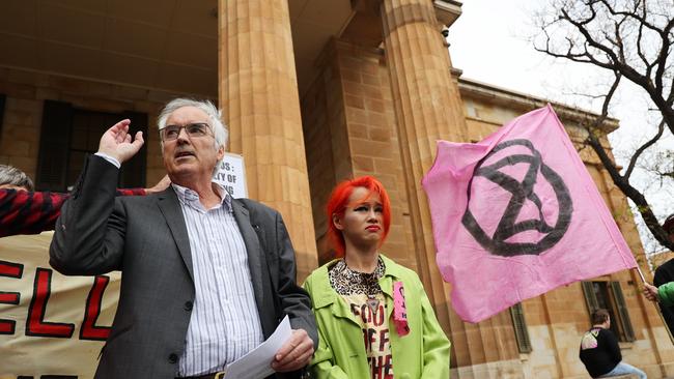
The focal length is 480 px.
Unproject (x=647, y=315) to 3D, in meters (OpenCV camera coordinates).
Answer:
(9.14, 3.71, 14.00)

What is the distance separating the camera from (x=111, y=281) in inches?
130

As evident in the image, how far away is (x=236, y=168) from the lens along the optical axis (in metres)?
4.60

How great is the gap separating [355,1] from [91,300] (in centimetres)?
899

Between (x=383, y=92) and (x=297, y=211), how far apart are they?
6711mm

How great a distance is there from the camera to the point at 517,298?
411 cm

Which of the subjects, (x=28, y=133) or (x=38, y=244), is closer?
(x=38, y=244)

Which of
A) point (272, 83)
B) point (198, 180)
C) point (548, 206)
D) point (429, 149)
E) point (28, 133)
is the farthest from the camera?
point (28, 133)

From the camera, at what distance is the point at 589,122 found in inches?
591

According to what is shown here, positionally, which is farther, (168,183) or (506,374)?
(506,374)

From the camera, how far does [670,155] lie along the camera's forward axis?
14.1 metres

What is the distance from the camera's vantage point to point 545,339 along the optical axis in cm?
1198

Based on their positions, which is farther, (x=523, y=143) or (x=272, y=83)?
(x=272, y=83)

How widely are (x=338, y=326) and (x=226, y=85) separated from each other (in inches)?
196

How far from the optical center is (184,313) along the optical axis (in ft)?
5.76

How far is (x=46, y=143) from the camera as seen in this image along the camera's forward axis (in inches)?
395

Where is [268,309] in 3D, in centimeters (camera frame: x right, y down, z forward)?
(-29, 50, 200)

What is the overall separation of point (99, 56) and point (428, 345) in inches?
430

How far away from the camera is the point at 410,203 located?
26.5ft

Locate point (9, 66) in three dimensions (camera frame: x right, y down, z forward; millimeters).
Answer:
(-7207, -2707, 10477)

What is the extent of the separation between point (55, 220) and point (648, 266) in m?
18.1

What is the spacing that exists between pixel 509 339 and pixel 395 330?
549 cm

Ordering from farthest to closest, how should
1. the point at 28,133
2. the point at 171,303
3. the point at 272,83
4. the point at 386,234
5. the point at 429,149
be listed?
1. the point at 28,133
2. the point at 429,149
3. the point at 272,83
4. the point at 386,234
5. the point at 171,303
